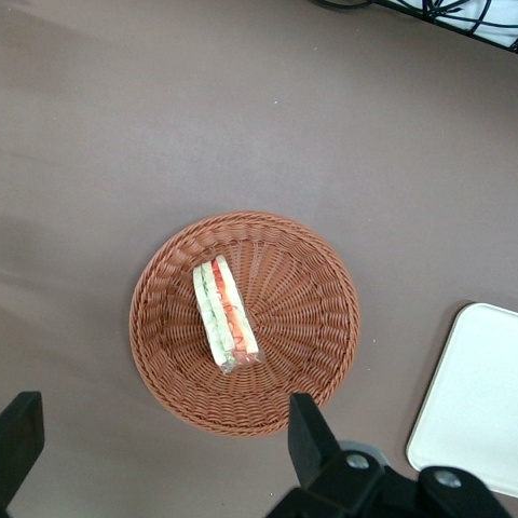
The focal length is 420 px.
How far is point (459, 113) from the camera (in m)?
0.558
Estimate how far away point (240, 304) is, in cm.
49.6
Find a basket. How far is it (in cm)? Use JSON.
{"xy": [305, 356], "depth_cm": 57.6}
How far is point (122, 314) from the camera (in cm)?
58.0
